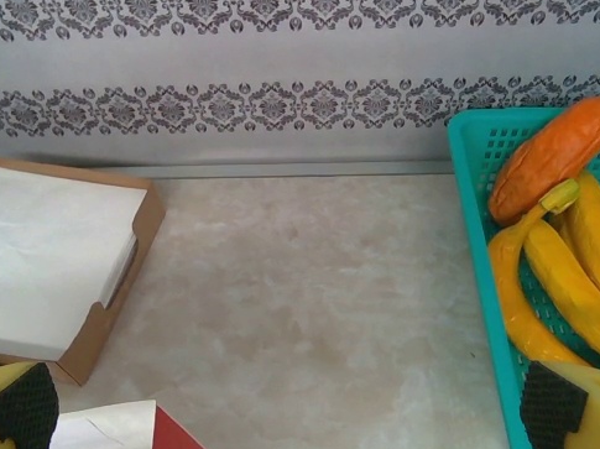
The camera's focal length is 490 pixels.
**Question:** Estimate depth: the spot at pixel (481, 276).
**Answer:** about 382 mm

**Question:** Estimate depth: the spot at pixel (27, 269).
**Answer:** about 471 mm

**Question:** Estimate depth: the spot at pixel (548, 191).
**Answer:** about 467 mm

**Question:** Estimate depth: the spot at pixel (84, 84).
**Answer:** about 532 mm

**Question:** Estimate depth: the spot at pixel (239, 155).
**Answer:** about 618 mm

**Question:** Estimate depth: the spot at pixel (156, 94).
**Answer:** about 543 mm

